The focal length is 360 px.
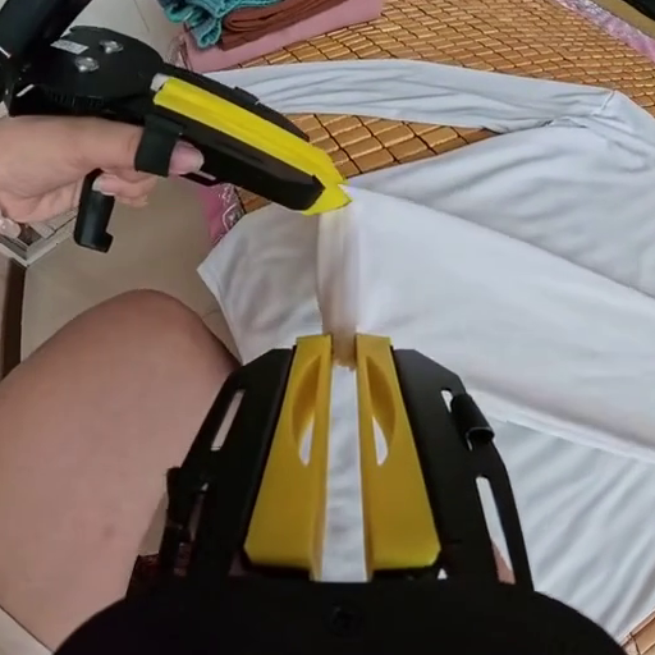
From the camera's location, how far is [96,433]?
0.794 feet

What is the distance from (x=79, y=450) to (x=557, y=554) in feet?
1.201

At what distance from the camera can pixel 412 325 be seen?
28.0 cm

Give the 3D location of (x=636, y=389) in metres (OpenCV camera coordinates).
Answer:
(0.258, 0.050, 0.232)

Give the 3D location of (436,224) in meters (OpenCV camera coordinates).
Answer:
(0.099, -0.094, 0.313)

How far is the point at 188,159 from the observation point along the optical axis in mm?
147

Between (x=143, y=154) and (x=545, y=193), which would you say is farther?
(x=545, y=193)

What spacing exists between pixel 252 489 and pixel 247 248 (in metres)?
0.316

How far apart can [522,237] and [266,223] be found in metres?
0.248

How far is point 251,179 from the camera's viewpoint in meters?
0.162

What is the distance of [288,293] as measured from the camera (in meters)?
0.321

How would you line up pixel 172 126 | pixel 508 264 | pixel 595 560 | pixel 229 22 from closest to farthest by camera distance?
pixel 172 126 → pixel 595 560 → pixel 508 264 → pixel 229 22

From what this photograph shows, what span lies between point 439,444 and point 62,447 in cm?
28.2

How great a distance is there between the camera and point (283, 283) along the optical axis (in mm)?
327

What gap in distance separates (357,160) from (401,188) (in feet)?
0.210

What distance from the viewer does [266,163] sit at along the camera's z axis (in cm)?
15.8

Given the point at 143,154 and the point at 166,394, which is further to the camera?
the point at 166,394

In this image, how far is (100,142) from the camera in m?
0.136

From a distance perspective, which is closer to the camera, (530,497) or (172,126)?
(172,126)

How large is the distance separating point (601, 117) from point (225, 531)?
0.576 meters

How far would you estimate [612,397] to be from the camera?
235mm

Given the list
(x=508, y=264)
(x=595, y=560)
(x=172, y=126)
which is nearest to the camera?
(x=172, y=126)

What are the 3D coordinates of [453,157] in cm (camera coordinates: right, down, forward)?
(13.1, -17.9, 34.4)
